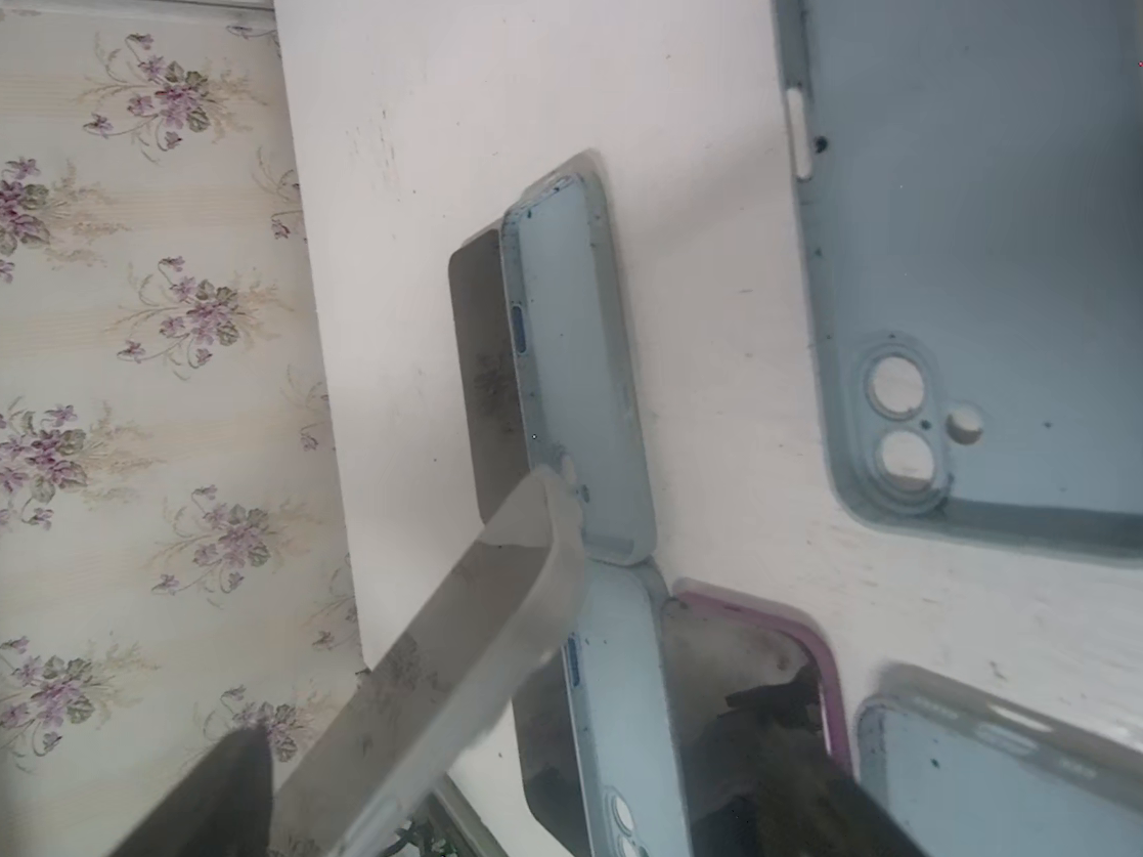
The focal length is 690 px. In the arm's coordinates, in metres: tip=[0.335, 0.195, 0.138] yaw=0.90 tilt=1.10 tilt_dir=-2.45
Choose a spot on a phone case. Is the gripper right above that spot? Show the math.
Phone case: pixel (1009, 329)
Where the gripper would land: (1014, 532)
Offset right in the picture ≈ -0.010 m
Offset up in the picture ≈ 0.041 m
Picture right, in the arm's axes = (cos(yaw), sin(yaw)) = (cos(0.90), sin(0.90)) = (0.622, 0.783)
Picture up, in the arm's axes = (-sin(yaw), cos(yaw)) = (-0.783, 0.622)
Move = offset right × picture right + offset up × picture up = -0.010 × (0.622, 0.783) + 0.041 × (-0.783, 0.622) = (-0.038, 0.018) m
Target = tip + move = (0.335, 0.195) + (-0.038, 0.018) = (0.297, 0.213) m
Distance to move = √((-0.038)² + 0.018²) = 0.042 m
Lined up (within 0.02 m)? 0.042 ≥ 0.02, so no
